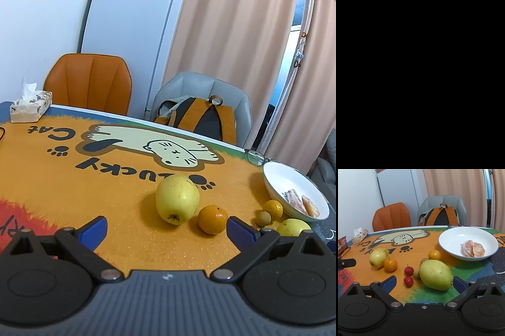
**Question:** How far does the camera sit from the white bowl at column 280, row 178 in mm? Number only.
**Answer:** 435

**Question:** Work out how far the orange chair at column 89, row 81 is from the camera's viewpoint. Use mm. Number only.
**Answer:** 914

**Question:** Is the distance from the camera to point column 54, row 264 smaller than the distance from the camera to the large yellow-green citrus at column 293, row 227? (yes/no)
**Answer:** Yes

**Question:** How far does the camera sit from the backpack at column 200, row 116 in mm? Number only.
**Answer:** 783

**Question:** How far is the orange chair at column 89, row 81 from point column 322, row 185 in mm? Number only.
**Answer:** 2232

